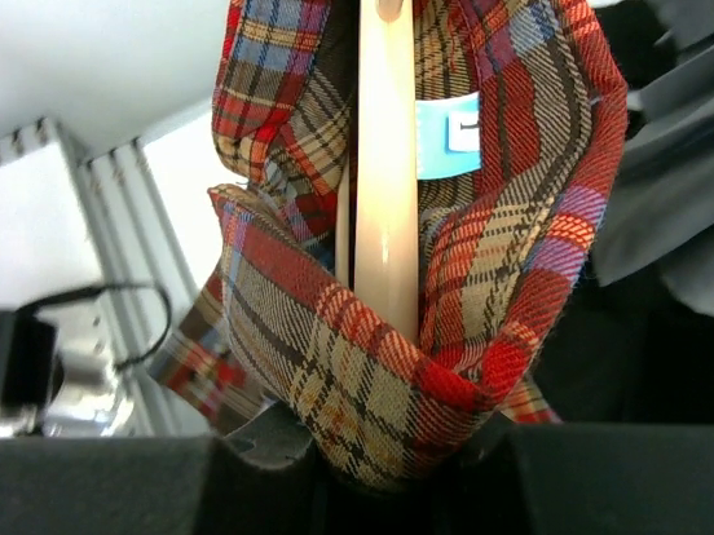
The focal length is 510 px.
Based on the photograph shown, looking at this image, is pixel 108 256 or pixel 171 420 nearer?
pixel 171 420

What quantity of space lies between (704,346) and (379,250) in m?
0.316

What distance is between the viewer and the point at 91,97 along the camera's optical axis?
643 millimetres

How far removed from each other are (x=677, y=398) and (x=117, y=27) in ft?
2.174

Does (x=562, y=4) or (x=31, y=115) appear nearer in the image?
(x=562, y=4)

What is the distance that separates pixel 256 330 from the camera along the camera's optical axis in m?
0.101

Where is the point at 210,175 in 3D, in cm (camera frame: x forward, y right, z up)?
(57.2, -16.5, 10.2)

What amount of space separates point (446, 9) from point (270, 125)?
0.176 ft

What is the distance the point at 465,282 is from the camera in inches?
4.01

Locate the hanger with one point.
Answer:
(384, 150)

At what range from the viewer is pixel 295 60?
0.424 ft

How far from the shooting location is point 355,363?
0.081m

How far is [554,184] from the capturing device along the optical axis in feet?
0.317

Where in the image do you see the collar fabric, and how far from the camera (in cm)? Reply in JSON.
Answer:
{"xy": [353, 370], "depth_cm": 8.1}

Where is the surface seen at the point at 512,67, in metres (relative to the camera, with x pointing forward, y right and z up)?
(0.110, 0.034, 0.044)

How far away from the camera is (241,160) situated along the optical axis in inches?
5.49

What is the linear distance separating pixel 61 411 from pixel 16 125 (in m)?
0.377

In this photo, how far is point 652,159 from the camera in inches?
10.93

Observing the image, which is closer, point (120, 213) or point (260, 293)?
point (260, 293)
